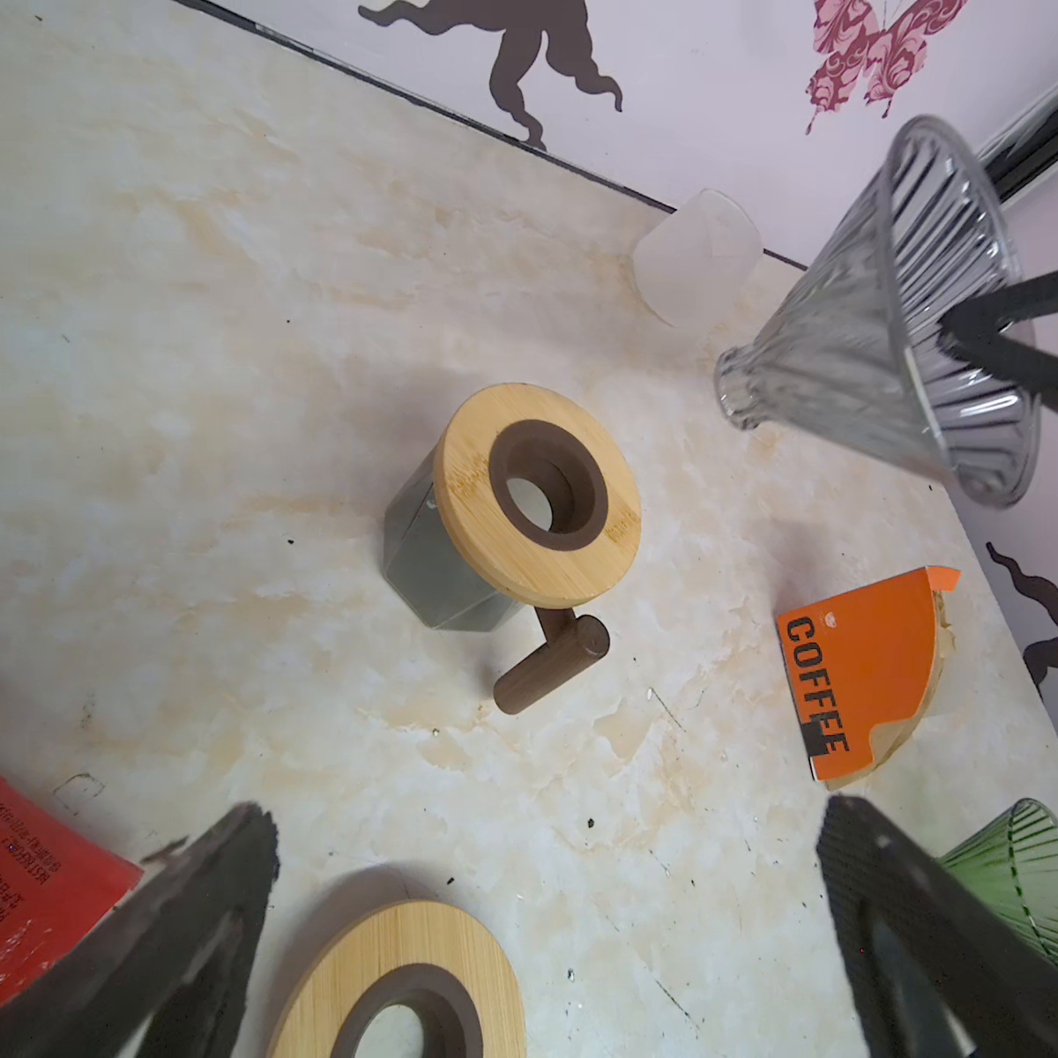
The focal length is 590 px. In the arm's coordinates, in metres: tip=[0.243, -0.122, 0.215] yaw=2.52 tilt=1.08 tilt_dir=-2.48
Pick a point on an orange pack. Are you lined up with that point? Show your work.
Orange pack: pixel (866, 644)
Going straight down, the gripper lands at: (311, 871)
Error right in the picture ≈ 0.329 m
Error up in the picture ≈ 0.123 m
Picture right, in the arm's axes = (cos(yaw), sin(yaw)) = (cos(2.52), sin(2.52)) = (-0.813, 0.582)
Picture up, in the arm's axes = (-sin(yaw), cos(yaw)) = (-0.582, -0.813)
Move = error right × picture right + error up × picture up = 0.329 × (-0.813, 0.582) + 0.123 × (-0.582, -0.813) = (-0.339, 0.091) m
Target = tip + move = (0.243, -0.122) + (-0.339, 0.091) = (-0.096, -0.031) m
Distance to move = √((-0.339)² + 0.091²) = 0.351 m
Lined up (within 0.02 m)? 0.351 ≥ 0.02, so no
